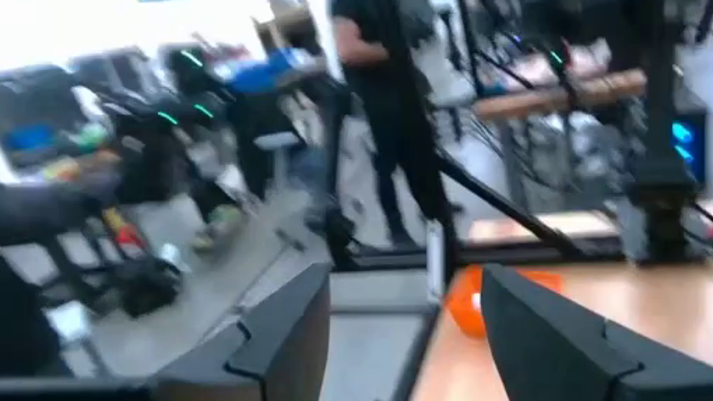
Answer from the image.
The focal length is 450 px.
Could you tell me how far apart the spot at pixel <386, 2> and the orange basket near <462, 301> really are? [inches]
18.8 inches
Determine whether the spot at pixel <269, 322> or the spot at pixel <404, 372> is closer to the camera.
the spot at pixel <269, 322>
Which is further into the scene, the spot at pixel <211, 186> or the spot at pixel <386, 2>?
the spot at pixel <211, 186>
Can you tell how much farther the camera is from the spot at pixel <249, 171> than from the spot at pixel <660, 320>? [inches]
106.6 inches
Quick one: depth of the orange basket near <462, 301>? [inches]
27.4 inches
the depth at the spot at pixel <211, 303>? [inches]
113.8 inches
Could you work out the distance between the spot at pixel <404, 372> and the spot at pixel <249, 171>? [inches]
111.1 inches
